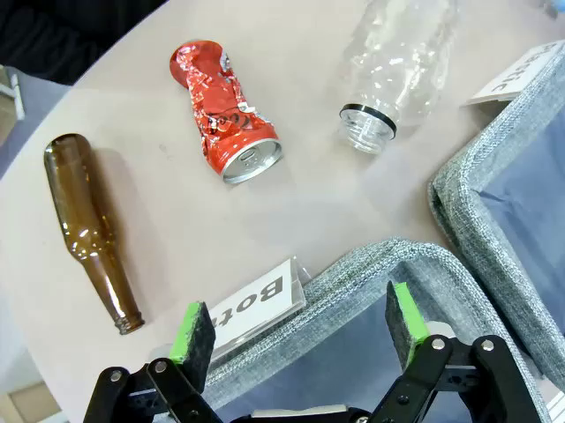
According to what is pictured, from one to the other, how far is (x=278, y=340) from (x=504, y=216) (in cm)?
20.6

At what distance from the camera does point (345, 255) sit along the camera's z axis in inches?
9.53

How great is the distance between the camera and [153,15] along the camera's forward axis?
29.9cm

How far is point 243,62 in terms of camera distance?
0.892 ft

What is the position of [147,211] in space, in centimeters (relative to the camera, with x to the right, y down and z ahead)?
(-12.3, -0.5, 27.3)

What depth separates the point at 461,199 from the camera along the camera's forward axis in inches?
6.14

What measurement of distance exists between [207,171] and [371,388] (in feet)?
0.745

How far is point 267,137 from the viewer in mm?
216

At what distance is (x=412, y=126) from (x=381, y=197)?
0.067 meters

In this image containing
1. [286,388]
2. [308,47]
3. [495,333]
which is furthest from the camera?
[308,47]

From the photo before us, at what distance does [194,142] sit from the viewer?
0.271 meters

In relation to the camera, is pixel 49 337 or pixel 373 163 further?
pixel 49 337

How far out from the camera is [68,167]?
23.8 centimetres

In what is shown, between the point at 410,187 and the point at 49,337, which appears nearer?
the point at 410,187

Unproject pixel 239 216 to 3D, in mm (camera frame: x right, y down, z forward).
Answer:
(-36, 0, 259)

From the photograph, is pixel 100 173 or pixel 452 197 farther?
pixel 100 173

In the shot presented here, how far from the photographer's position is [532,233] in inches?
8.47

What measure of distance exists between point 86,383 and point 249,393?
193 millimetres

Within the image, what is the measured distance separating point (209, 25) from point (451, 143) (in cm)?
25.9

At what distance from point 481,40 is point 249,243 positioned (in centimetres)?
29.8

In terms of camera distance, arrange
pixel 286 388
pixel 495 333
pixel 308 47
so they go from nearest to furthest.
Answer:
1. pixel 495 333
2. pixel 286 388
3. pixel 308 47

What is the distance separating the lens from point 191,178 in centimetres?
26.8

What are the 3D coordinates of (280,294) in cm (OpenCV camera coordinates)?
(-0.2, 4.9, 19.6)
